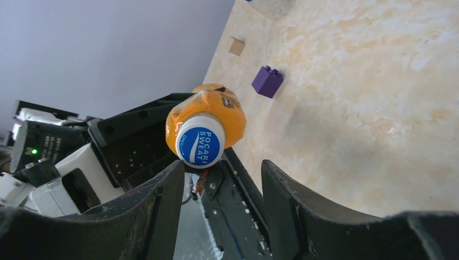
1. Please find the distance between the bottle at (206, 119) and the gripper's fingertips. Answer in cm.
3.0 centimeters.
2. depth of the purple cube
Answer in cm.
38.1 centimeters.
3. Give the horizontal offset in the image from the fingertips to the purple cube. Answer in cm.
6.8 centimeters right.
